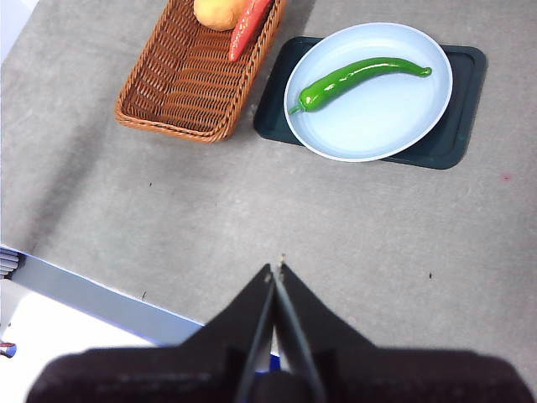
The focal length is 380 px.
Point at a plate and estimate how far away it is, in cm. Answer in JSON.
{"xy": [394, 126], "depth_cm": 45.2}
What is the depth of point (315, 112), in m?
0.492
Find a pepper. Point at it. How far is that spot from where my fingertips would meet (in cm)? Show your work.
Where the fingertips would meet: pixel (274, 273), depth ≈ 13.4 cm
Pepper: pixel (357, 80), depth ≈ 47.2 cm
Forward = object depth - fingertip depth = 47.2 - 13.4 = 33.8 cm
Right of the fingertips ≈ 10.2 cm
Down from the fingertips ≈ -17.6 cm
Distance = √(forward² + right² + down²) = √(33.8² + 10.2² + (-17.6)²) = 39.4 cm
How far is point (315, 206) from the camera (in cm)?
45.8
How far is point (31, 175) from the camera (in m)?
0.636
